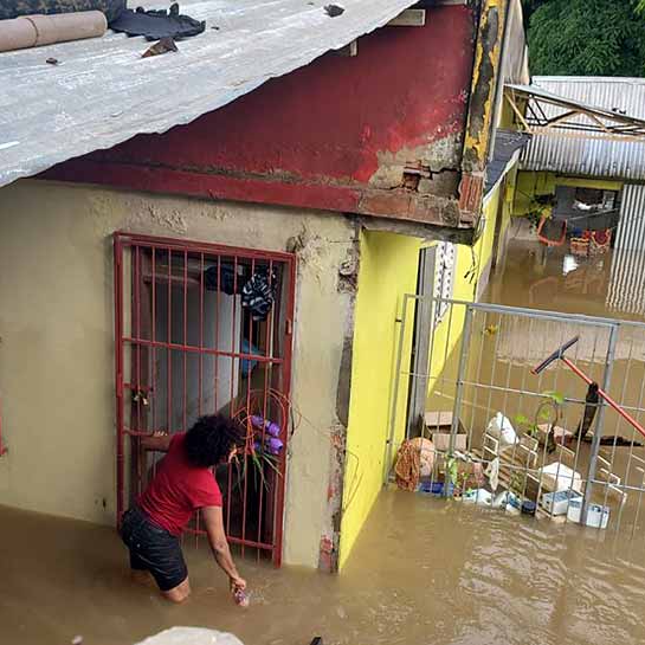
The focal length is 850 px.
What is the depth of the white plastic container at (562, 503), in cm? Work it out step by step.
Endpoints: (538, 505), (581, 499)
Physical size: about 39.6 cm
Size in the image = sqrt((581 - 538)^2 + (505 - 499)^2) = 43 px
Depth = focal length * physical size / size in the image = 850 * 39.6 / 43 = 782.8 cm
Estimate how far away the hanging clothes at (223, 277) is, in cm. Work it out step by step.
Endpoints: (202, 278), (245, 278)
Physical size: about 31.6 cm
Size in the image = 245 - 202 = 43 px
Depth = focal length * physical size / size in the image = 850 * 31.6 / 43 = 624.7 cm
